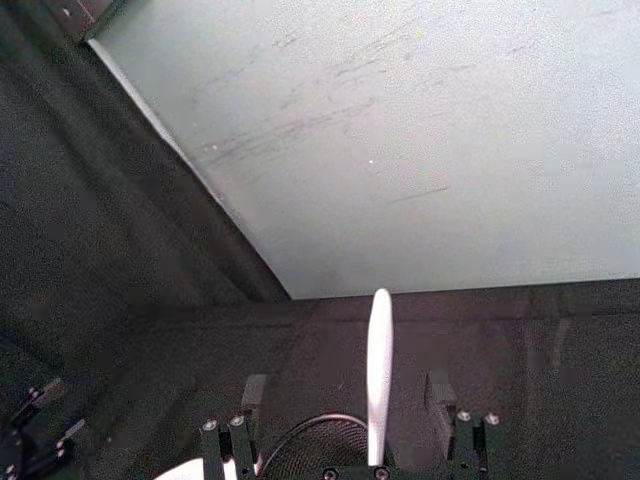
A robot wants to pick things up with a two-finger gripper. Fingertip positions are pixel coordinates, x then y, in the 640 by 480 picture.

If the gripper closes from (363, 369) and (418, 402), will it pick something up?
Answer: Yes

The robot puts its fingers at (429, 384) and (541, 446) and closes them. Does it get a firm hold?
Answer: No

